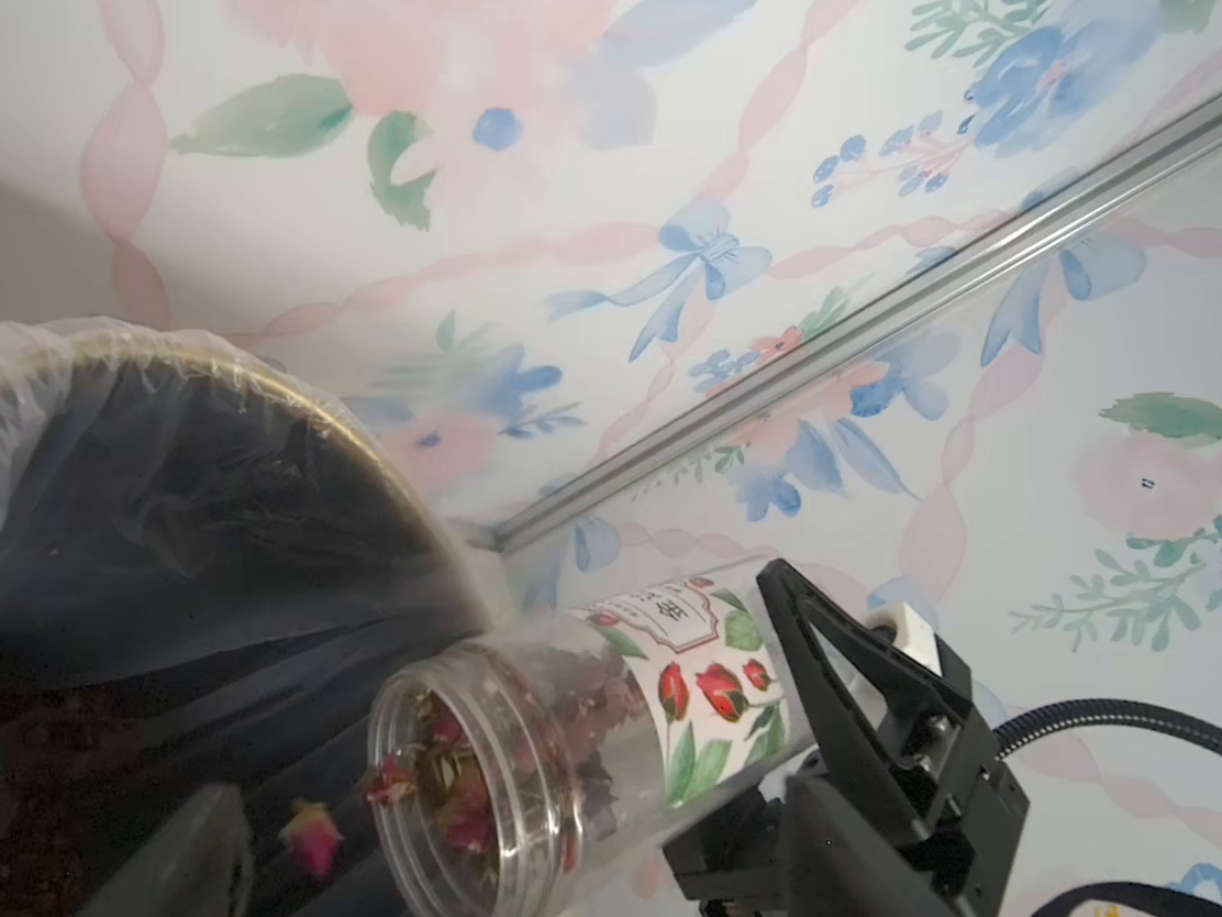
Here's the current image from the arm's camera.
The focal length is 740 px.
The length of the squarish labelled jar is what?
approximately 12.7 centimetres
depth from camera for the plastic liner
approximately 25.6 centimetres
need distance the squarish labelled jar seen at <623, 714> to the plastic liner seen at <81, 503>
approximately 19.5 centimetres
